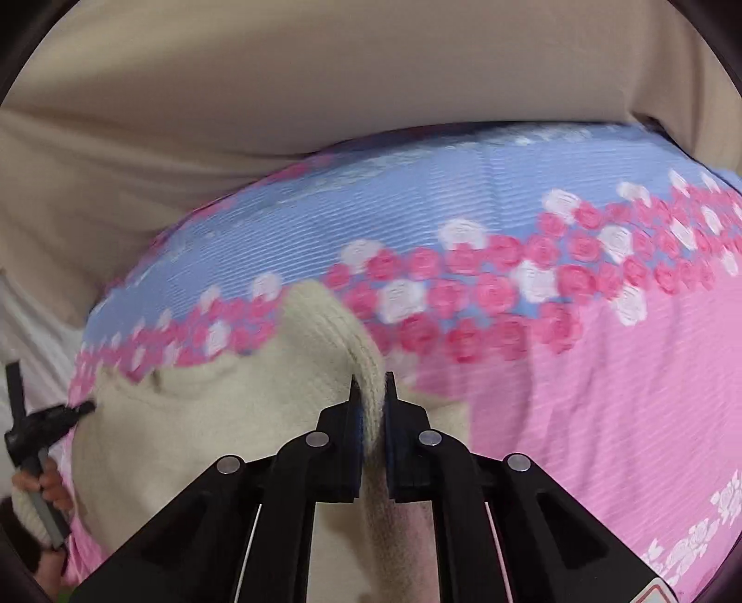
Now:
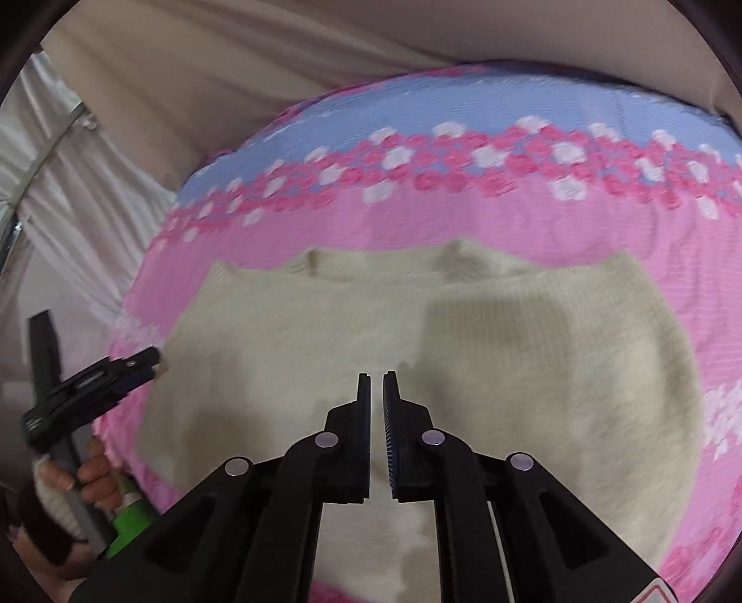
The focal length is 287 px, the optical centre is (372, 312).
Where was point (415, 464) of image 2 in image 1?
on the gripper
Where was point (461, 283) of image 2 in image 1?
hidden
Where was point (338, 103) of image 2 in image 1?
[187, 239]
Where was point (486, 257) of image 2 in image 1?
hidden
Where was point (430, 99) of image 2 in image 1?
[257, 231]
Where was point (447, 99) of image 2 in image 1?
[273, 230]
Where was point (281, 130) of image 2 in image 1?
[145, 275]
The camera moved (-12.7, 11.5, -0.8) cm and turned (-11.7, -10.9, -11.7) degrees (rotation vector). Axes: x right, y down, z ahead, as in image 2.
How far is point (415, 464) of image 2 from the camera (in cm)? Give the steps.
In image 1: it moves with the camera, so can't triangulate
Depth by eye ≈ 7.4 cm
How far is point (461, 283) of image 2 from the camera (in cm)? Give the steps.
In image 1: hidden, so can't triangulate
Depth by eye ≈ 19.1 cm
